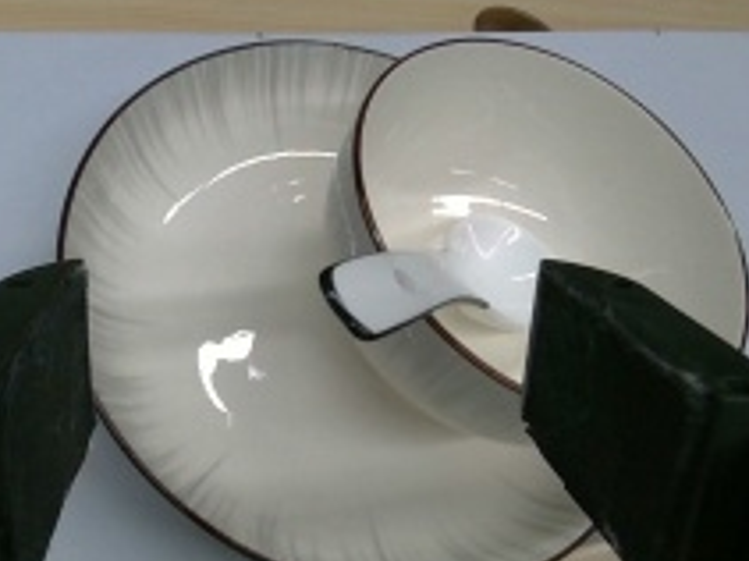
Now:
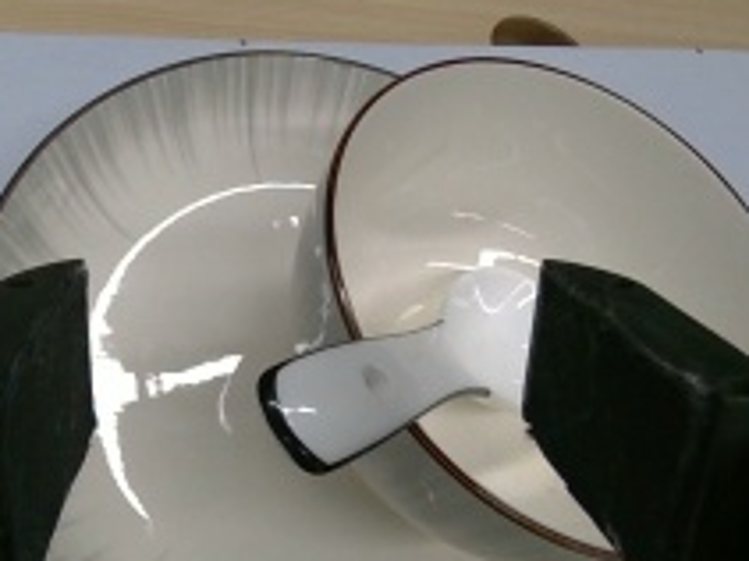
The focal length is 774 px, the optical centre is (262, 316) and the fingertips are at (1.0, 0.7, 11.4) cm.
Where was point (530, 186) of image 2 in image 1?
[514, 147]
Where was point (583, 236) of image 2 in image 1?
[560, 188]
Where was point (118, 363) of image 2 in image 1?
[178, 298]
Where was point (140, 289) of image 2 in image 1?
[188, 240]
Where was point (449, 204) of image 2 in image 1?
[448, 163]
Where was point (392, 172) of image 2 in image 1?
[399, 138]
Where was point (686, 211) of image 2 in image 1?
[644, 162]
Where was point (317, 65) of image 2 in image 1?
[329, 52]
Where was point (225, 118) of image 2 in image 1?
[252, 99]
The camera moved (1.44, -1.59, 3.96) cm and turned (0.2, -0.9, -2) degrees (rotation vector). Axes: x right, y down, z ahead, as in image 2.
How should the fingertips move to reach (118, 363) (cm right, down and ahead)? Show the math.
In image 1: (178, 298)
Lens distortion: small
With the camera's turn undone = (178, 298) rotated by (-0.2, 0.9, 2) degrees = (191, 298)
Shift in x = 191 − 118 = 73 px
Pixels from centre = 191 − 262 = -71 px
Depth = (focal length × move right − pixels from centre × move ahead) / shift = (774 × 1.44 − (-71) × 3.96) / 73 = (1114.56 − (-281.16)) / 73 = 1395.72 / 73 = 19.1 cm
Right of the camera = (x − centre x) × depth / focal length = (118 − 262) × 19.1 / 774 = -3.6 cm
Down from the camera = (y − centre y) × depth / focal length = (363 − 316) × 19.1 / 774 = 1.2 cm
Offset = (right, down, depth) − fingertips = (-3.6, 1.2, 19.1) − (1.0, 0.7, 11.4) = (-4.6, 0.5, 7.7) cm
Is that point where the fingertips would close? no
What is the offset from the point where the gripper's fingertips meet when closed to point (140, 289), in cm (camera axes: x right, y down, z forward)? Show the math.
In image 1: (188, 240)
Lens distortion: small
With the camera's turn undone = (188, 240) rotated by (-0.2, 0.9, 2) degrees = (203, 241)
Shift in x = 203 − 140 = 63 px
Pixels from centre = 203 − 262 = -59 px
Depth = (focal length × move right − pixels from centre × move ahead) / shift = (774 × 1.44 − (-59) × 3.96) / 63 = (1114.56 − (-233.64)) / 63 = 1348.2 / 63 = 21.4 cm
Right of the camera = (x − centre x) × depth / focal length = (140 − 262) × 21.4 / 774 = -3.4 cm
Down from the camera = (y − centre y) × depth / focal length = (289 − 316) × 21.4 / 774 = -0.7 cm
Offset = (right, down, depth) − fingertips = (-3.4, -0.7, 21.4) − (1.0, 0.7, 11.4) = (-4.4, -1.4, 10.0) cm
Is that point where the fingertips would close? no
